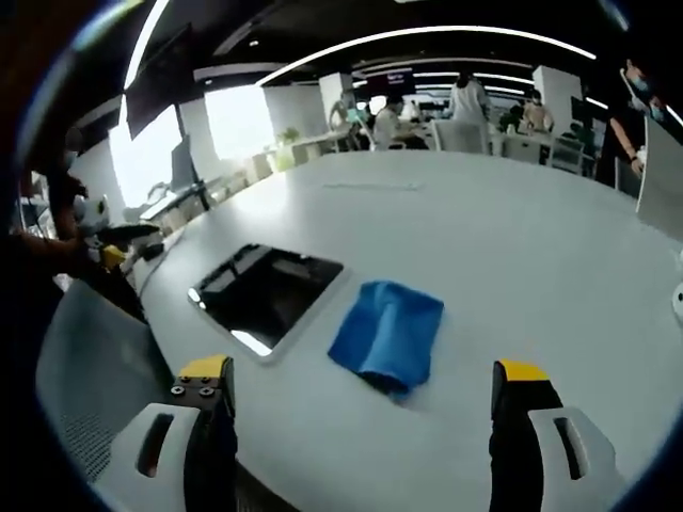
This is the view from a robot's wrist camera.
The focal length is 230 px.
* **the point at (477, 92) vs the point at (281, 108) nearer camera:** the point at (477, 92)
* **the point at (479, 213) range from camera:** 37.0 cm
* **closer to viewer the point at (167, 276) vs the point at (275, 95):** the point at (167, 276)
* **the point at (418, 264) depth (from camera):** 28.0 cm
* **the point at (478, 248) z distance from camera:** 28.7 cm
